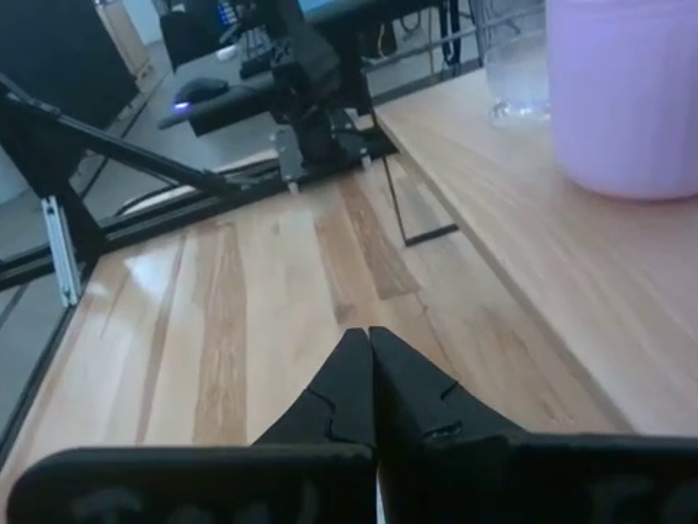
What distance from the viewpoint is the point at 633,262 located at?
0.637 ft

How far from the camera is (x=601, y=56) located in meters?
0.189

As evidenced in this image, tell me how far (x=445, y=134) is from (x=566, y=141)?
4.52 inches

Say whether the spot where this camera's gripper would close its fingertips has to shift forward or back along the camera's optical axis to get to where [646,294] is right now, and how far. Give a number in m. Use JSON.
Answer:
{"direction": "forward", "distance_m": 0.071}

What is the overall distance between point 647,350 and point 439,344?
0.223 metres

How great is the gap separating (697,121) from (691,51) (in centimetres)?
2.7

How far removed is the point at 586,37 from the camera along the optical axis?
0.189 m

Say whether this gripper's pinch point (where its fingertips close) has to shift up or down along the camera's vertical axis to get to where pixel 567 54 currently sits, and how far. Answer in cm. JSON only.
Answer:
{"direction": "up", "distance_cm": 10.5}

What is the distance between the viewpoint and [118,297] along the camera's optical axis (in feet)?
1.872

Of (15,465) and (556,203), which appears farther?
(15,465)

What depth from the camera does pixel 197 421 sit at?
1.243 ft

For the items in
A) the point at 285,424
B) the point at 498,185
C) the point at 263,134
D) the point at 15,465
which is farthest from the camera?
the point at 263,134

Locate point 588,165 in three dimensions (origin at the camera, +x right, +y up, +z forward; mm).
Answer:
(109, 44, 224)

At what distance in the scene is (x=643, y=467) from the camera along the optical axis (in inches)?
1.42

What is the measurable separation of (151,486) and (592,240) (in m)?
0.213

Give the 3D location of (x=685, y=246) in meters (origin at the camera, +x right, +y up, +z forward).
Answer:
(0.131, 0.006, 0.193)

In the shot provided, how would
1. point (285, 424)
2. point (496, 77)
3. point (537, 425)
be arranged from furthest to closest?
point (496, 77) > point (537, 425) > point (285, 424)

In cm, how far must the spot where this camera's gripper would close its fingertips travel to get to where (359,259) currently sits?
38.9

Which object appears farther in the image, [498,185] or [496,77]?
[496,77]

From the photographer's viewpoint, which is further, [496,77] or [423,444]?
[496,77]

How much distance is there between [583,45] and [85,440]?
451 millimetres

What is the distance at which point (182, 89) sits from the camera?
96.2cm

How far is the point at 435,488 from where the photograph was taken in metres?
0.061

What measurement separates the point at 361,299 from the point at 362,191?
0.208 meters

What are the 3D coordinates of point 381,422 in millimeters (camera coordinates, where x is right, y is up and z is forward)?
(6, -29, 87)

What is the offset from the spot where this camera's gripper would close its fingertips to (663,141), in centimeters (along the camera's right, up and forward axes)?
(12.2, 6.7, 8.7)

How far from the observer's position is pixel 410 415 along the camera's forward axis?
0.228ft
